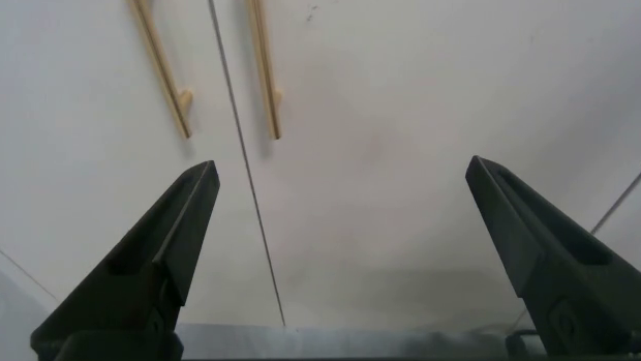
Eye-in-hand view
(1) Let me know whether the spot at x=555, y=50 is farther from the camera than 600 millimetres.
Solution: no
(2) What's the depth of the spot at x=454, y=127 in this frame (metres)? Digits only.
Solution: 0.306
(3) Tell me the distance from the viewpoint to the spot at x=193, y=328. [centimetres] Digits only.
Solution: 64.5
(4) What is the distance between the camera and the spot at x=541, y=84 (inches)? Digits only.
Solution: 10.8
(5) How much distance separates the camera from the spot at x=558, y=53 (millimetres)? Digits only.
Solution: 256
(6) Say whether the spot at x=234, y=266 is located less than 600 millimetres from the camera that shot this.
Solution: yes
